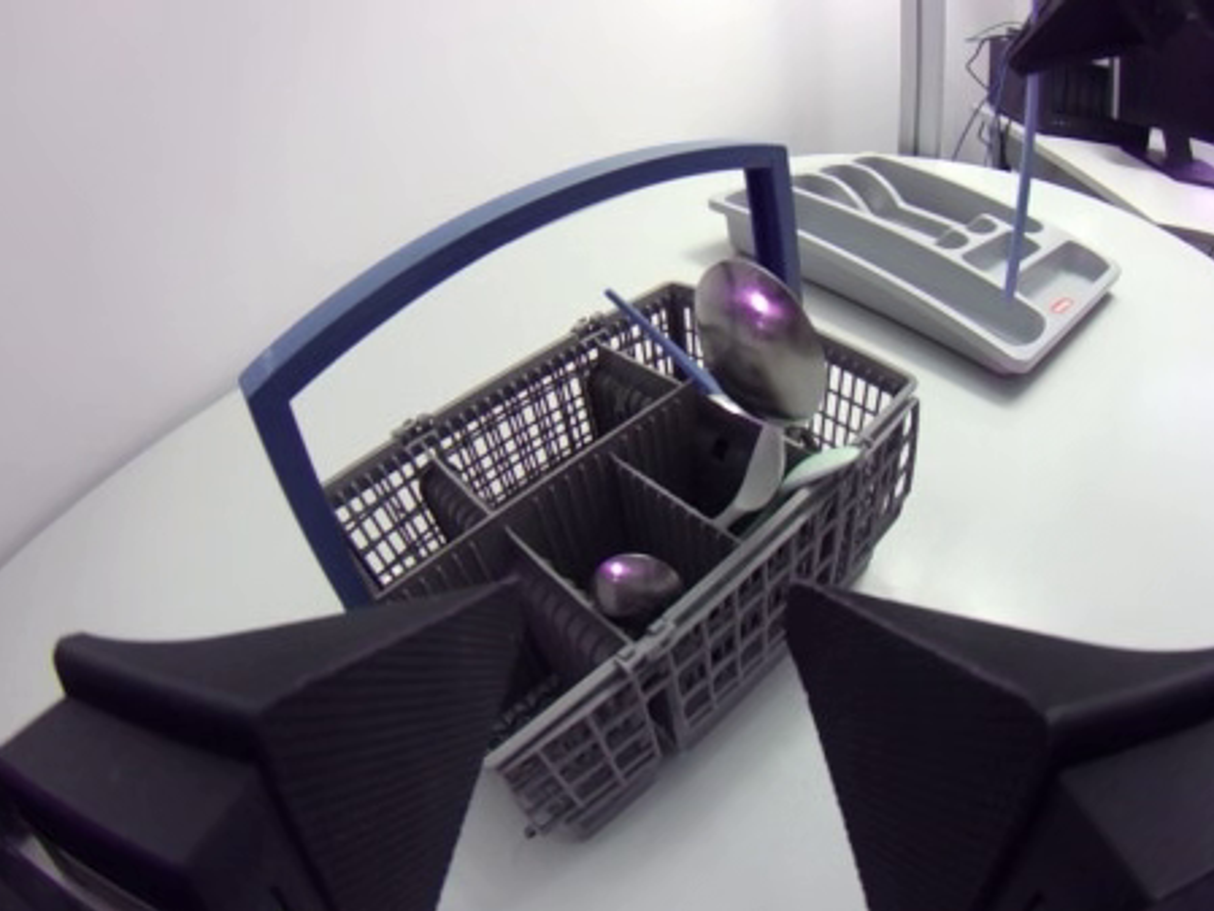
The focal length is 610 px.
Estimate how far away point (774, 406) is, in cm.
17.3
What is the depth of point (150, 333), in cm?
46.1
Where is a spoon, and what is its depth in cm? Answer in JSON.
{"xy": [636, 582], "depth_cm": 17.6}
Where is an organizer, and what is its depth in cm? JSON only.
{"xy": [577, 469], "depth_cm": 23.2}
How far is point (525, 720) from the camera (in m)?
0.256
